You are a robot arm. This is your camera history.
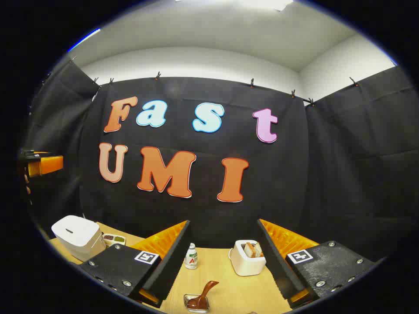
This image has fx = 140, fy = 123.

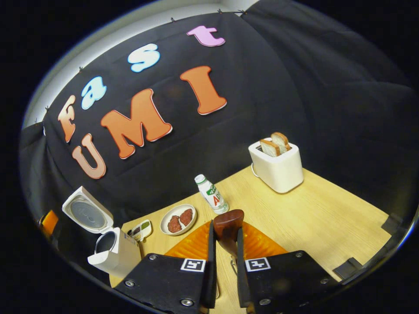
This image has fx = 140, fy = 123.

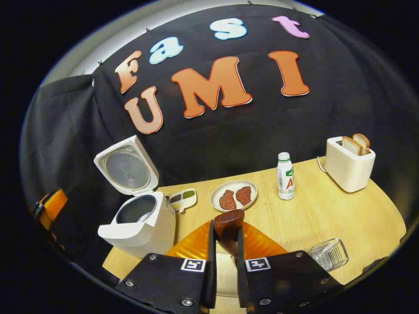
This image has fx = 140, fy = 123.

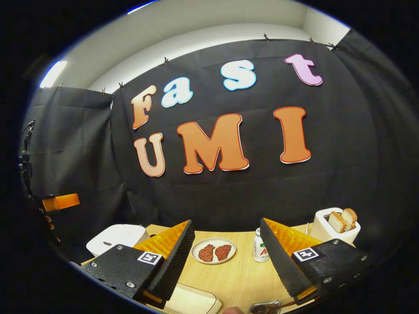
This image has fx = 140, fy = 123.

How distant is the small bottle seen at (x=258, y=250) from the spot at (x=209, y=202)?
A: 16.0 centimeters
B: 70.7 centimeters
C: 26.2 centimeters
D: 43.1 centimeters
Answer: D
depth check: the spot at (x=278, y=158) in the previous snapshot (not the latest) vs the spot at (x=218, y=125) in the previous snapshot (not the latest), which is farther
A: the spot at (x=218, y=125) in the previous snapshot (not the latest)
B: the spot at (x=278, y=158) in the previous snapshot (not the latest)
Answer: A
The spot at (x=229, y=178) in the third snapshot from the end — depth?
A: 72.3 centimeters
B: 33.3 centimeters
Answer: A
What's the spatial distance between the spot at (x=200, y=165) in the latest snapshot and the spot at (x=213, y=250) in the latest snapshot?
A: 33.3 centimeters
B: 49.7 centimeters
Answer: B
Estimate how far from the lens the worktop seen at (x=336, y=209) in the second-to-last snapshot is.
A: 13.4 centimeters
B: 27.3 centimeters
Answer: B
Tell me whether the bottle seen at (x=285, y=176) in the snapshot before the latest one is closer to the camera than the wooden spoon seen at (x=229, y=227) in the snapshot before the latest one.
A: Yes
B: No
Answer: B
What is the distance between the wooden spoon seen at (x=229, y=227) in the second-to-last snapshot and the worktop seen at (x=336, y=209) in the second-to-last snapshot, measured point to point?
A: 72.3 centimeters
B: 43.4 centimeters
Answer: B
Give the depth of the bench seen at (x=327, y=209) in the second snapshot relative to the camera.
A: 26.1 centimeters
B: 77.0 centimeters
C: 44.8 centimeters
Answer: A
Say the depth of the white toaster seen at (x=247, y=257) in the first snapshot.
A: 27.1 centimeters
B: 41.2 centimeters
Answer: B
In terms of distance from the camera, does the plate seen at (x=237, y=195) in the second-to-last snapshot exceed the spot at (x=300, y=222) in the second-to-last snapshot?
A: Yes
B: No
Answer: A
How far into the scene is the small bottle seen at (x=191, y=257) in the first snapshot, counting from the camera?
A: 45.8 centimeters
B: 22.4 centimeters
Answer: A
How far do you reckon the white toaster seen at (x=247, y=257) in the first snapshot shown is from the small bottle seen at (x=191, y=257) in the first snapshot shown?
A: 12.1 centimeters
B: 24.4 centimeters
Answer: B
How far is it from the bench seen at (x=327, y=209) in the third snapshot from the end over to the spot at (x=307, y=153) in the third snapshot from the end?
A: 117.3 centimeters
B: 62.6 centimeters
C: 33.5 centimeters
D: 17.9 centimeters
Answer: B
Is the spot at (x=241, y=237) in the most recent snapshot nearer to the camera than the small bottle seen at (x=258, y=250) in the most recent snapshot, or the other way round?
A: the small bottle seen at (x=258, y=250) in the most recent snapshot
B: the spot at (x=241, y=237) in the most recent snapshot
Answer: A
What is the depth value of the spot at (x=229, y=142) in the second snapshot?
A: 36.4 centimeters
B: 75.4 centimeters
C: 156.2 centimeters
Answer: B
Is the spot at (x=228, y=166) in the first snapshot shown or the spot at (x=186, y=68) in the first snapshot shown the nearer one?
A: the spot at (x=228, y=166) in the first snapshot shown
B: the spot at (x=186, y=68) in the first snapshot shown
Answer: A
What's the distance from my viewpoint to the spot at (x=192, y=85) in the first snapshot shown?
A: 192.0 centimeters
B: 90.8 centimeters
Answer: B
